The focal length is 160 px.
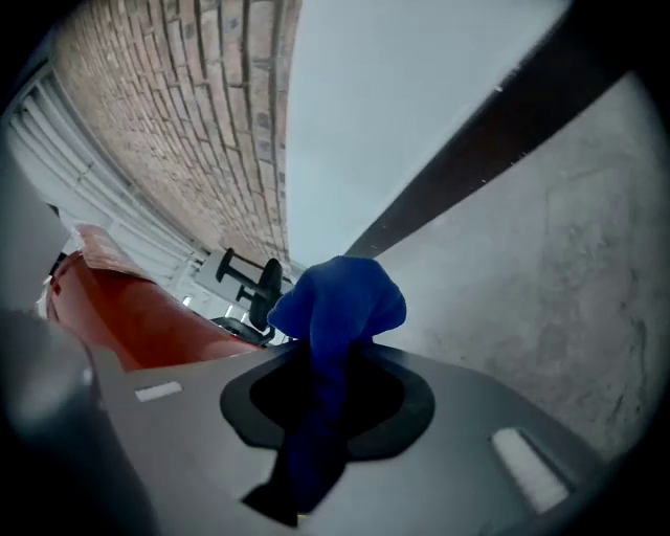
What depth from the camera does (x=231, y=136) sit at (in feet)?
0.989

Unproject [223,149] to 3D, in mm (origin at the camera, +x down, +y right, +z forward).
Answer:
(-334, -324, 347)

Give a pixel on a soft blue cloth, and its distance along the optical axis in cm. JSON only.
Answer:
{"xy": [337, 298], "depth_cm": 9.4}

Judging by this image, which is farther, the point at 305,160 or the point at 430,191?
the point at 305,160

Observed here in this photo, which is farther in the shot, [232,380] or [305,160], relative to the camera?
[305,160]

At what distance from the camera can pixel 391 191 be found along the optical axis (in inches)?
10.54

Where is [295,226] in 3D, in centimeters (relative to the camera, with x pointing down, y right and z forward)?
(-13.7, -14.5, 58.3)

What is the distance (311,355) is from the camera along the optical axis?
0.295ft

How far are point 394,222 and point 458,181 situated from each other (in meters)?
0.164

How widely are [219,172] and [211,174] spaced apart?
0.203ft

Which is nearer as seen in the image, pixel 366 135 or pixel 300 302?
pixel 300 302

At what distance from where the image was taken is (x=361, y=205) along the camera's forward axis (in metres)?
0.340

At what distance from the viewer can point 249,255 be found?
158.3cm

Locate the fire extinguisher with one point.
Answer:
(137, 315)

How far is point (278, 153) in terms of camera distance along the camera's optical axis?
32.8 centimetres

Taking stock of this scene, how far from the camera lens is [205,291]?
5.145ft

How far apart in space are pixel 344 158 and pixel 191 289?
4.499m

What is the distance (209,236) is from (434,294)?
2.012 metres

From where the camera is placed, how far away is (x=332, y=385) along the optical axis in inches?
3.30
